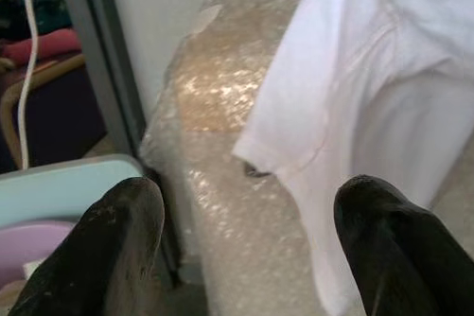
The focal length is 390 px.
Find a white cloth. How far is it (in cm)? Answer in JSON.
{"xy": [377, 88], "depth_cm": 22.1}
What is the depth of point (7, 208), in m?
0.565
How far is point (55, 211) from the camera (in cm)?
57.6
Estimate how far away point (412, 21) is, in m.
0.204
